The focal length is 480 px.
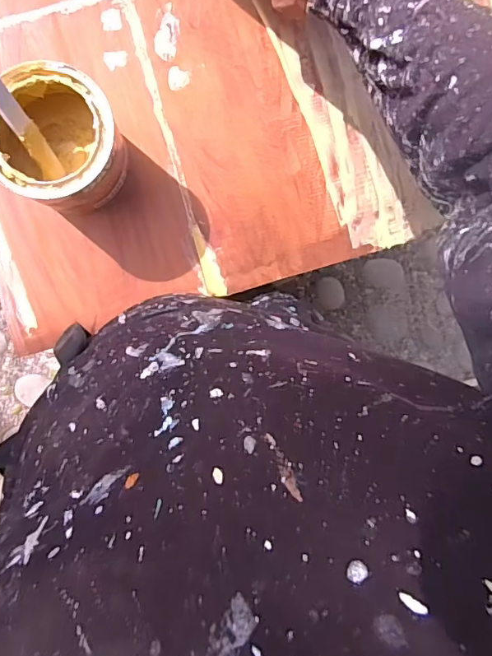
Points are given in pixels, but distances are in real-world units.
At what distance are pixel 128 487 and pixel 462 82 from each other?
1.002ft

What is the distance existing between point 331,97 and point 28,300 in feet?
1.295

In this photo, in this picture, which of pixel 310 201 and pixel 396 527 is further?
pixel 310 201

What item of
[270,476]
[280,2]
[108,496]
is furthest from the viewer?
[280,2]

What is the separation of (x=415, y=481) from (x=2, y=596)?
171mm

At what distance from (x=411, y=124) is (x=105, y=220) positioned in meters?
0.303

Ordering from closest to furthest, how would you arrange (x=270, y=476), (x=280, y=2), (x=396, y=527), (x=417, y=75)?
(x=396, y=527) → (x=270, y=476) → (x=417, y=75) → (x=280, y=2)

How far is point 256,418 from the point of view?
0.726 ft

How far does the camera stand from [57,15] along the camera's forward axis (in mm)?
444

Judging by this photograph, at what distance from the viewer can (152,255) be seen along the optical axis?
491 mm

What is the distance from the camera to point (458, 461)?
17.8 cm

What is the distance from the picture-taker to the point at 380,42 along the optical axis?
1.085 feet

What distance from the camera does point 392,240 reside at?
53.5cm

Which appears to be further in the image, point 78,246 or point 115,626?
point 78,246

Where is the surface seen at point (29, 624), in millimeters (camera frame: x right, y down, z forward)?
(-83, 109, 190)

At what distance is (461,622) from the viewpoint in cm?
14.7

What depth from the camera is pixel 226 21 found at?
0.470 metres

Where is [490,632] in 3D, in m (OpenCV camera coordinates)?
(0.061, 0.075, 0.145)

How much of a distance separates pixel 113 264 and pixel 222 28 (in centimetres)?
28.2

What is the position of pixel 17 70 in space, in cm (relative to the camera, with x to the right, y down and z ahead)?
(-17.9, -20.2, 32.7)

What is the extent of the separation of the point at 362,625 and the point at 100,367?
226 millimetres

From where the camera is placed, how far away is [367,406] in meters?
0.210

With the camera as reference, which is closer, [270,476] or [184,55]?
[270,476]
